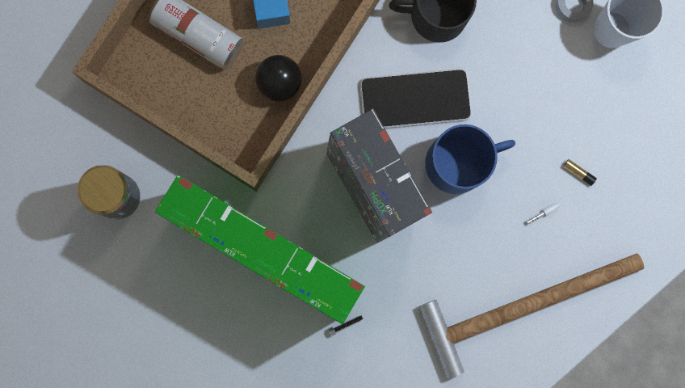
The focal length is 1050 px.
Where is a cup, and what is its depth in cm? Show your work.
Pixel: (628, 21)
Edges: (594, 24), (660, 24)
Size in pixels = 660 - 594 = 66 px
Actual size ~ 10.0 cm
Depth = focal length * actual size / size in pixels = 1050 * 10.0 / 66 = 159.1 cm
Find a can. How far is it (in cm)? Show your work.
Pixel: (108, 192)
Edges: (98, 213), (119, 171)
Size in pixels = sqrt((119 - 98)**2 + (213 - 171)**2) = 47 px
Actual size ~ 6.2 cm
Depth = focal length * actual size / size in pixels = 1050 * 6.2 / 47 = 138.5 cm
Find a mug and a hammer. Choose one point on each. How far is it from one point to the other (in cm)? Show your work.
Mug: at (463, 158), depth ~ 153.6 cm
Hammer: at (515, 309), depth ~ 149.9 cm
Offset across the image ~ 22.9 cm
Depth offset = 153.6 - 149.9 = 3.7 cm
Total distance = sqrt(offset across the image**2 + depth offset**2) = sqrt(22.9**2 + 3.7**2) = 23.2 cm
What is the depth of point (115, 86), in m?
1.526
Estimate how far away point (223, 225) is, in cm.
133.9
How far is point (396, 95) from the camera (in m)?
1.536
